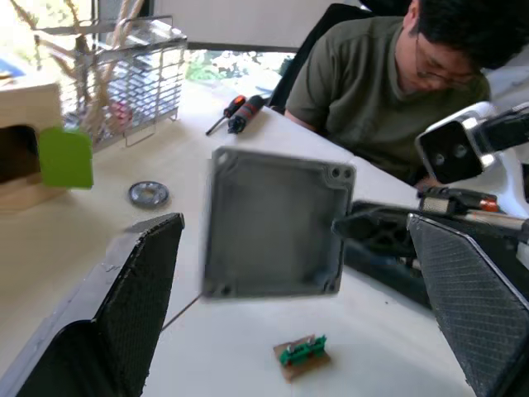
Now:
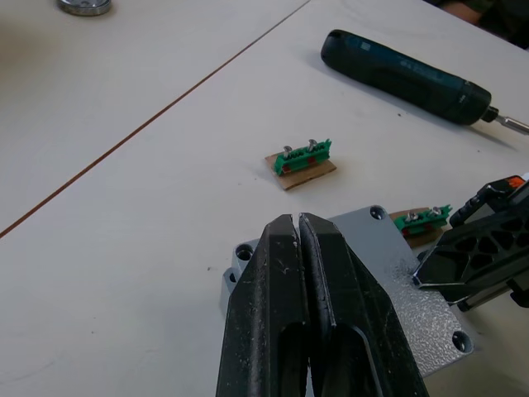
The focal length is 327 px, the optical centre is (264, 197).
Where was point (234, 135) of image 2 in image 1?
[250, 323]
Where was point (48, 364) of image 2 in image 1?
out of view
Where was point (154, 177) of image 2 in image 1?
[185, 364]
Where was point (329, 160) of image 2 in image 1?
[324, 353]
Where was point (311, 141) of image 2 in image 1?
[312, 337]
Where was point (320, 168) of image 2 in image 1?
[316, 360]
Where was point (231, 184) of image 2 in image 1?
[244, 373]
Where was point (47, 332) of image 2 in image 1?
out of view
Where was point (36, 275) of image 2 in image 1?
out of view
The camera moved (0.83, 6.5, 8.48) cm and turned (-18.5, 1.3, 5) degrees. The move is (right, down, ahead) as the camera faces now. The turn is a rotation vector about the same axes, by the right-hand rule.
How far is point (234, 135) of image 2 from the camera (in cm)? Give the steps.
Same point in image 1: (250, 323)
Lens distortion: small
Without the rotation = (250, 323) rotated by (18.5, -1.3, -5) degrees = (250, 213)
Parallax in y = 213 - 135 = 78 px
Pixels from centre = 213 - 197 = 16 px
Depth = (focal length · move down - pixels from centre · move ahead) / parallax = (327 · 6.5 - 16 · 8.48) / 78 = (2125.5 - 135.68) / 78 = 1989.82 / 78 = 25.5 cm
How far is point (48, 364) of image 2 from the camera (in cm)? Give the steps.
Same point in image 1: out of view, so can't triangulate
Depth by eye ≈ 14.4 cm
